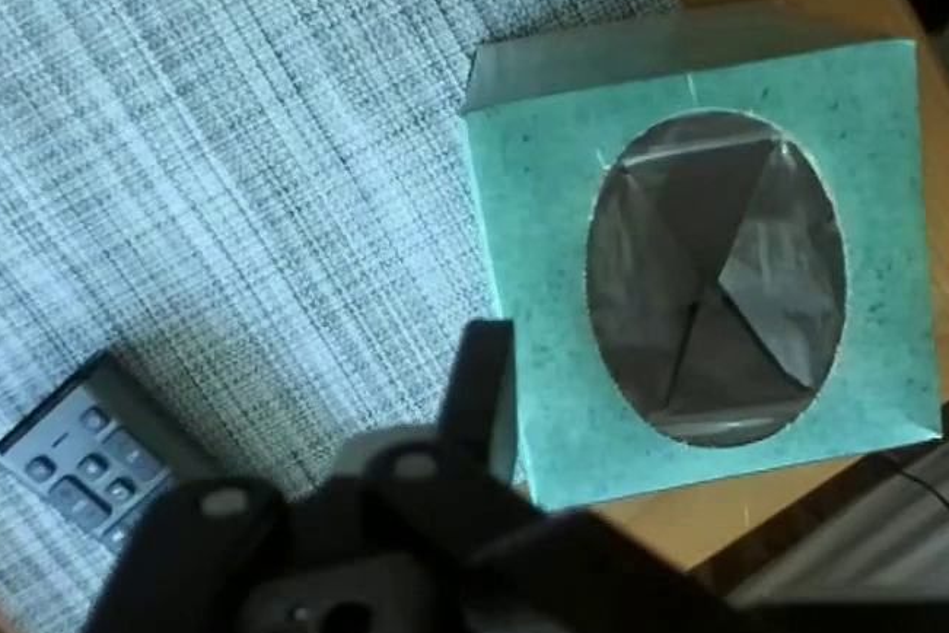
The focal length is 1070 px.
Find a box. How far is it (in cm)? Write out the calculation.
Position in the image: (693, 140)
Edge pixels: (492, 280), (921, 212)
Apparent size = √((921 − 492)² + (280 − 212)²) = 434 px
True size ≈ 10.7 cm
Depth = focal length × true size ÷ apparent size = 1070 × 10.7 ÷ 434 = 26.4 cm
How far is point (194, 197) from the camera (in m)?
0.377
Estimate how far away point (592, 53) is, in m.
0.306
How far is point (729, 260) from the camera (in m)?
0.268
